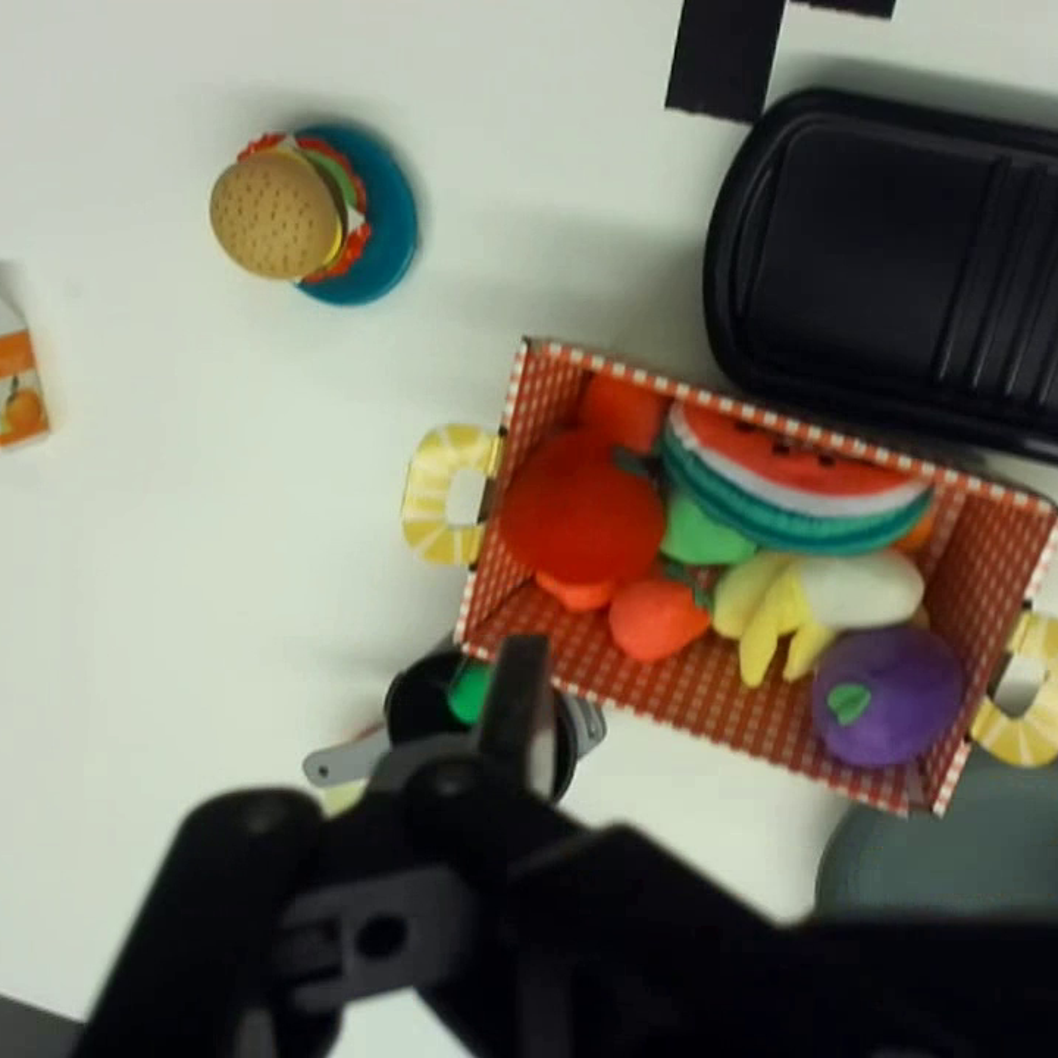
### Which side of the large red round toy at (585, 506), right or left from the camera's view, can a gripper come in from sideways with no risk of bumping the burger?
right

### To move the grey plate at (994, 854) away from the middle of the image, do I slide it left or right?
right

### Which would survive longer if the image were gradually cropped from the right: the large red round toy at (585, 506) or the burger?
the burger

